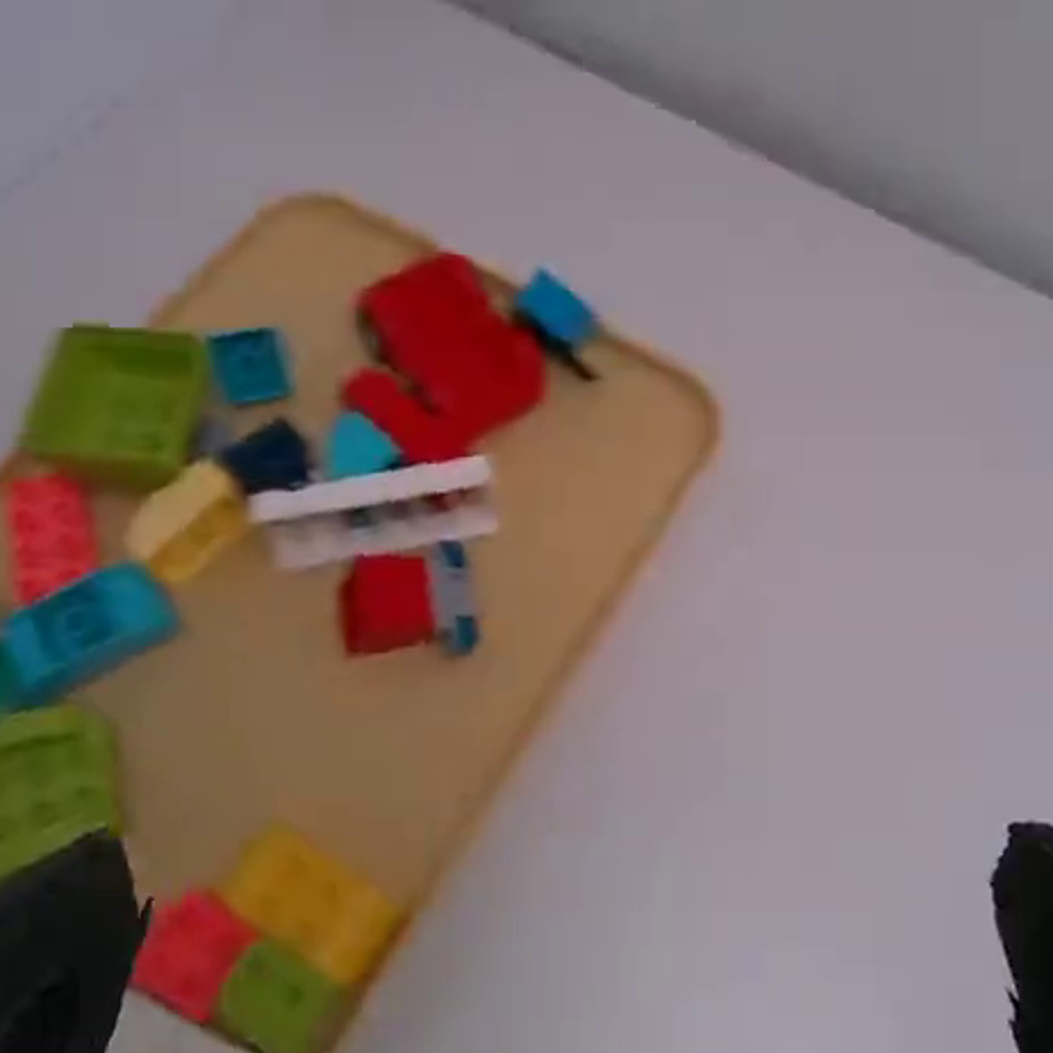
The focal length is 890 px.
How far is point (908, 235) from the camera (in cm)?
49.2
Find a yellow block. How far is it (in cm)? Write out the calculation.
Location: (289, 892)
Edges: (243, 857), (380, 950)
Size in pixels = sqrt((380 - 243)**2 + (950 - 857)**2) = 166 px
Actual size ~ 6.0 cm
Distance = focal length * actual size / size in pixels = 890 * 6.0 / 166 = 32.2 cm
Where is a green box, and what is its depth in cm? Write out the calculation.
Location: (114, 415)
Edges: (41, 382), (196, 420)
Size in pixels = sqrt((196 - 41)**2 + (420 - 382)**2) = 160 px
Actual size ~ 6.5 cm
Distance = focal length * actual size / size in pixels = 890 * 6.5 / 160 = 36.2 cm
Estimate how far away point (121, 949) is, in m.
0.092
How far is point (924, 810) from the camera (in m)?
0.359
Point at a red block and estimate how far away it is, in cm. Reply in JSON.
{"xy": [194, 942], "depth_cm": 30.4}
